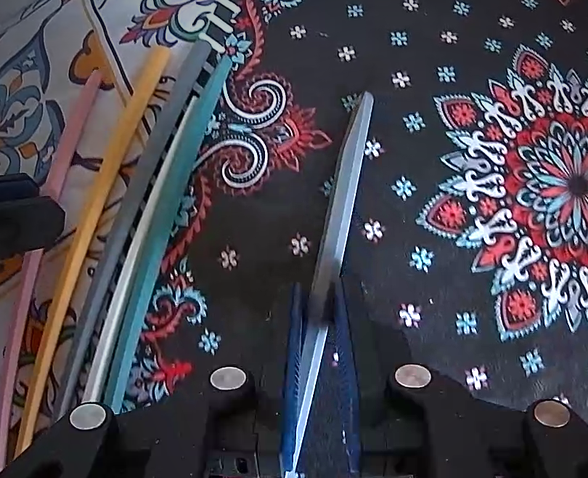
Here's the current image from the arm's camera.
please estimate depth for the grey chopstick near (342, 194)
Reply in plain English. The camera is 13.4 cm from the grey chopstick near (342, 194).
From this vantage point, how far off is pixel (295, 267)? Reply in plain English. Approximately 13.3 cm.
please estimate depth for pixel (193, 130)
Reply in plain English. The camera is 14.8 cm from pixel (193, 130).
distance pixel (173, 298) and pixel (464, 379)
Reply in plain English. They're about 9.0 cm apart.
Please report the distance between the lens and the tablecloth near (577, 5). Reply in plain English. Close to 14.1 cm.
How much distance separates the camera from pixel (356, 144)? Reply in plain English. Maybe 13.9 cm.
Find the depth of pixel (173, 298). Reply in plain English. Pixel (173, 298) sits about 13.7 cm away.
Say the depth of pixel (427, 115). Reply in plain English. About 13.9 cm.
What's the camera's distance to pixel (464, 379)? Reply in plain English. 11.6 cm from the camera.
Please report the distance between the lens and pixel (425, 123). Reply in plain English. It's about 13.8 cm away.
